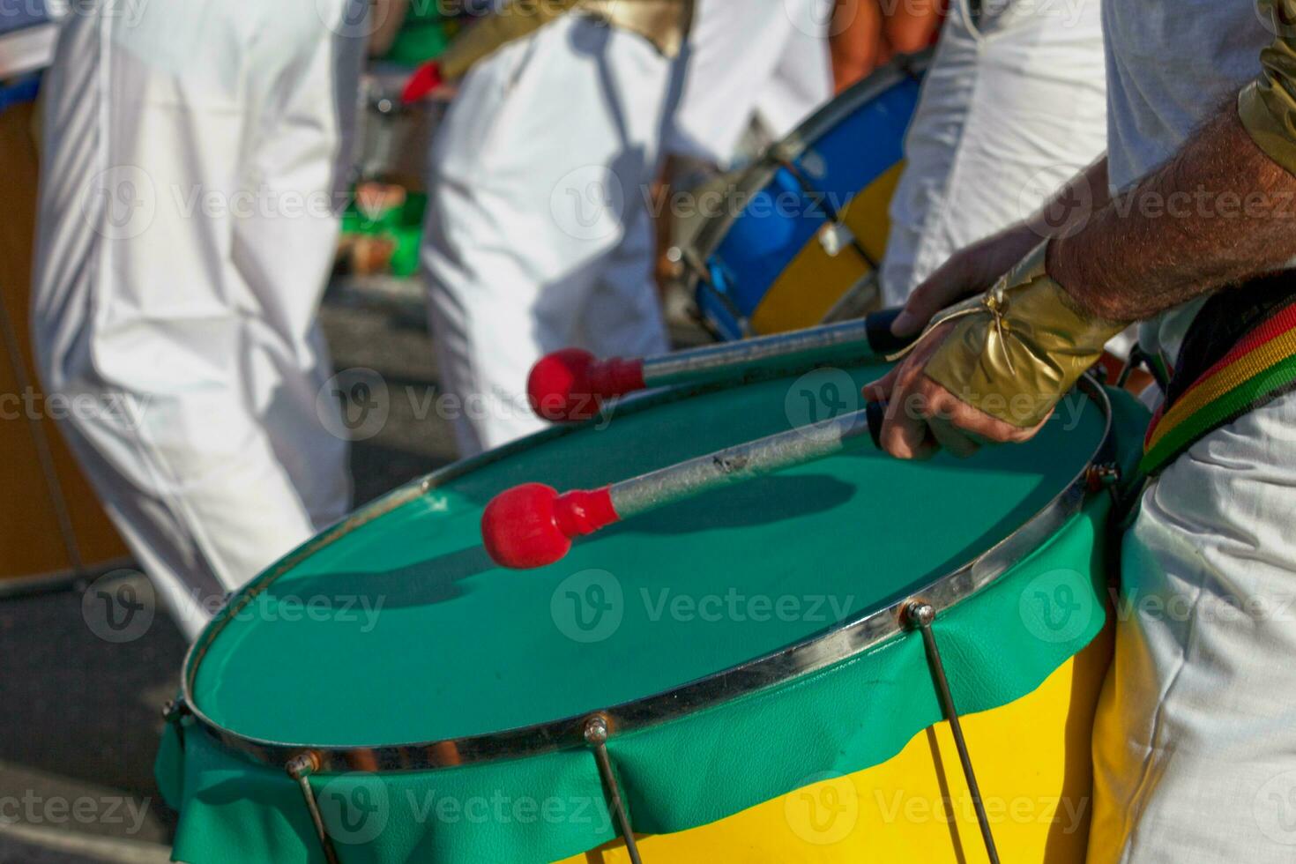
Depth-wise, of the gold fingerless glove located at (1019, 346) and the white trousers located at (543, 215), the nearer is the gold fingerless glove.
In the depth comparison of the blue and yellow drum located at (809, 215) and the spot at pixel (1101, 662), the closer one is the spot at pixel (1101, 662).
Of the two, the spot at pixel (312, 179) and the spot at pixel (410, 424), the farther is the spot at pixel (410, 424).
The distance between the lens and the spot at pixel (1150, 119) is 5.2 feet.
